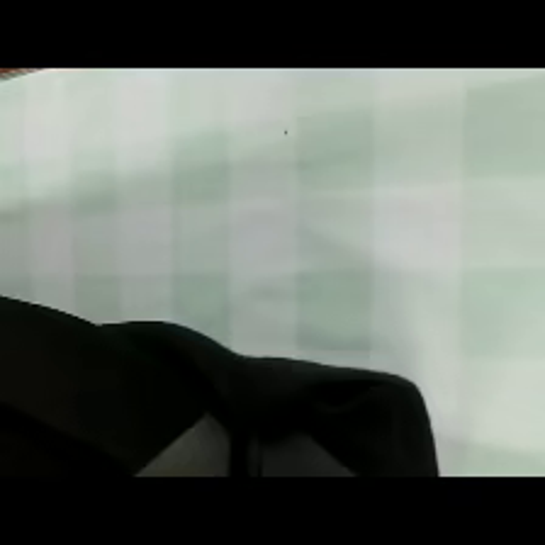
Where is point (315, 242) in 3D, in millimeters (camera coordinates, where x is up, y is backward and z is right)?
(31, -282, 40)

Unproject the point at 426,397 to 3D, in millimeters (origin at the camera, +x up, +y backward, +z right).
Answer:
(-45, -264, 90)

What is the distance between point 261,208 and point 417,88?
3.66 inches

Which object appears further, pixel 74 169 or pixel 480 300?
pixel 74 169

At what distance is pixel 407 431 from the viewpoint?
26.1 centimetres

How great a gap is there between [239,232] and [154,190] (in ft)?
0.207

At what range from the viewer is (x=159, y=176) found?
12.84 inches

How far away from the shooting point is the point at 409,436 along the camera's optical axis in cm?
26.1

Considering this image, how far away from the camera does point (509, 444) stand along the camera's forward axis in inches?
9.81

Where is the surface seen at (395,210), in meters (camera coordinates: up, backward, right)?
(0.043, -0.261, 0.074)

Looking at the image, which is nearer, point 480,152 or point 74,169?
point 480,152

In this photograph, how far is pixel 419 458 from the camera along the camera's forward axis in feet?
0.855

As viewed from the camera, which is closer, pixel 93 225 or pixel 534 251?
pixel 534 251

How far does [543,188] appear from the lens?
232 mm

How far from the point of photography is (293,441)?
0.150 m

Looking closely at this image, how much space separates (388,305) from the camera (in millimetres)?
267

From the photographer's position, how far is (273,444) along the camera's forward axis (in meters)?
0.149

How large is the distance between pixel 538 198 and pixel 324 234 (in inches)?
3.71

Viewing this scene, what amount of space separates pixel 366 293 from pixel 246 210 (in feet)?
0.256

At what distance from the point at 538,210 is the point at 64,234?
274 millimetres
